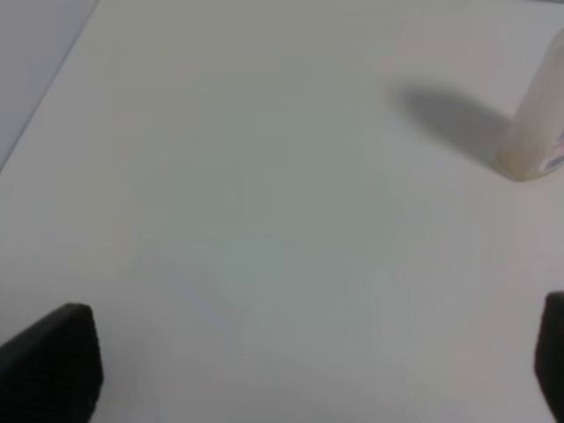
**Give me the depth of the point at (386, 85). [centimeters] Roughly is fine. Answer in a sentence.**
That's 54 cm.

**The point at (241, 189) — depth in centimeters? Roughly is fine. Tell me briefly.**
Approximately 45 cm.

**Of the point at (509, 39) and the point at (304, 150), which sits deeper in the scene? Answer in a sentence.**
The point at (509, 39) is more distant.

